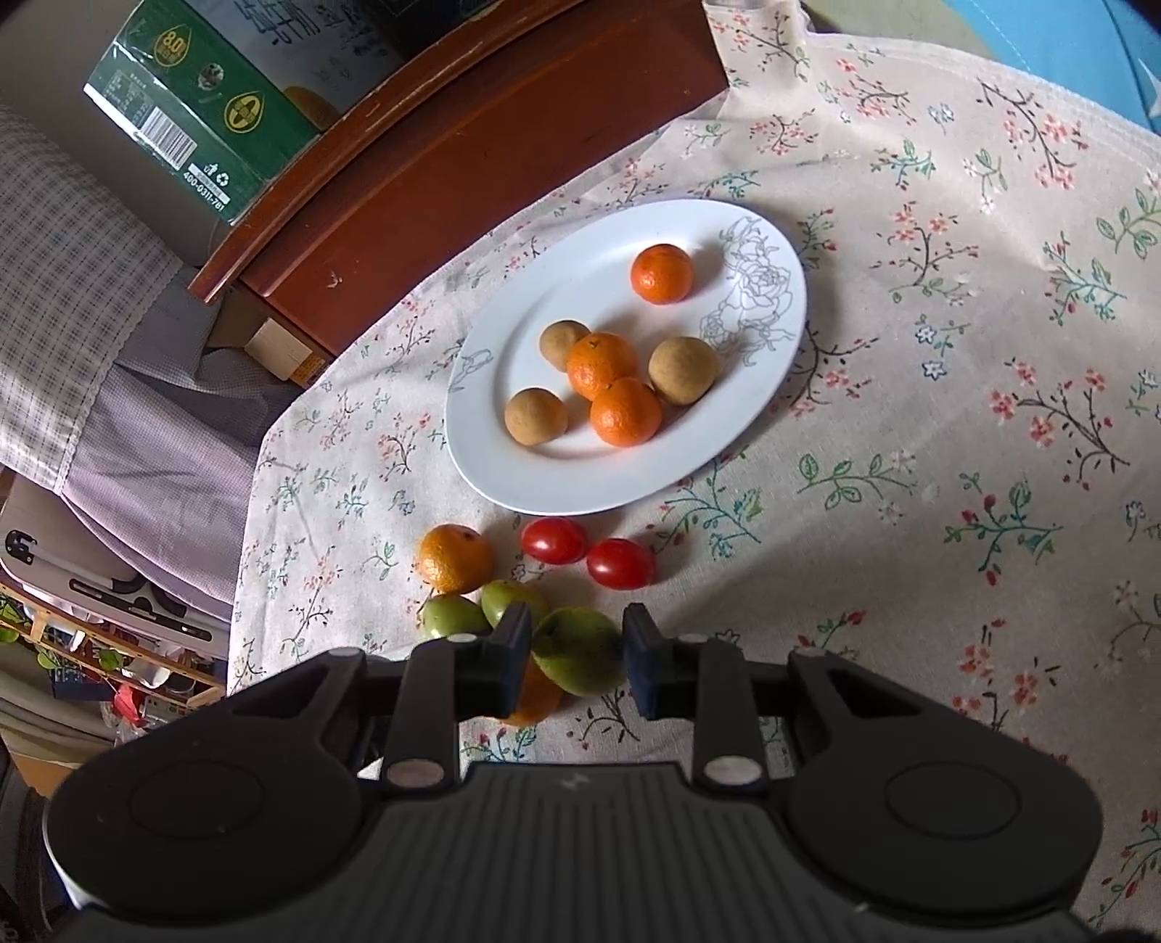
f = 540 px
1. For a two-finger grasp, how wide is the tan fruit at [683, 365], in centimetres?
2.7 centimetres
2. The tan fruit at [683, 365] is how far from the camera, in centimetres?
21.0 centimetres
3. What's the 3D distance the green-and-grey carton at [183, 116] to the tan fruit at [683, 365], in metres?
0.386 metres
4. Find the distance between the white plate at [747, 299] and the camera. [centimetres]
22.9 centimetres
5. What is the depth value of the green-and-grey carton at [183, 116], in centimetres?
23.5 centimetres
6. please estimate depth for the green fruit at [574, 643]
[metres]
0.144 metres
